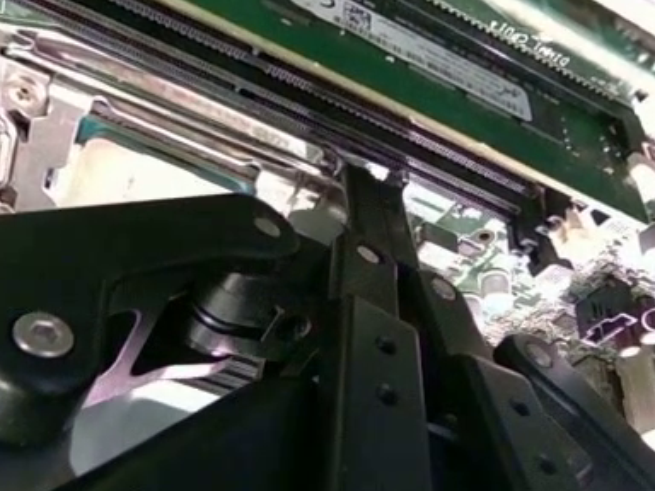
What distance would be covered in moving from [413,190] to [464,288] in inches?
1.58

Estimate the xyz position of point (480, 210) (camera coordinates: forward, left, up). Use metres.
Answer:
(0.159, -0.036, 0.008)

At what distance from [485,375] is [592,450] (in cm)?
2.5

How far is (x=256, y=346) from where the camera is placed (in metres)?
0.110

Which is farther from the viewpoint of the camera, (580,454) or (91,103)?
(91,103)

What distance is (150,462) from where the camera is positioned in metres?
0.067

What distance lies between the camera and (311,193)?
0.159m

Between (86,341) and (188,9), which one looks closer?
(86,341)

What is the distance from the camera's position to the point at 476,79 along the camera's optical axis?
0.390 ft

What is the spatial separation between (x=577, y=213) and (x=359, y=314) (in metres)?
0.076

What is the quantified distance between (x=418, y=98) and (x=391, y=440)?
5.6 centimetres

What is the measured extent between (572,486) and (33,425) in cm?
6.2

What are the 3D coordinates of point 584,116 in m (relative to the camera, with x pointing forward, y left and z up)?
(0.133, -0.050, 0.025)

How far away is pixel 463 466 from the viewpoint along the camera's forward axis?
0.088 metres

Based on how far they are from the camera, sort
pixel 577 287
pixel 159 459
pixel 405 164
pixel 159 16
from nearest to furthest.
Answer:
pixel 159 459 < pixel 159 16 < pixel 405 164 < pixel 577 287

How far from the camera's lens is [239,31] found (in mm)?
97

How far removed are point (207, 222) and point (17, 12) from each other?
7.1 cm

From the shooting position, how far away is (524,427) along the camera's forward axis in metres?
0.088

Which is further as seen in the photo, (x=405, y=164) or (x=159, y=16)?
(x=405, y=164)

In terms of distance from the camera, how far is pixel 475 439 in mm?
88

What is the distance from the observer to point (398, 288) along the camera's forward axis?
12.2 centimetres

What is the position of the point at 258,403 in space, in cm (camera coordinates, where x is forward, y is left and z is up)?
(8.1, 0.8, -1.9)

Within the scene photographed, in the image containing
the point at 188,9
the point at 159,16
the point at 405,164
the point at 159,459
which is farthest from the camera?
the point at 405,164
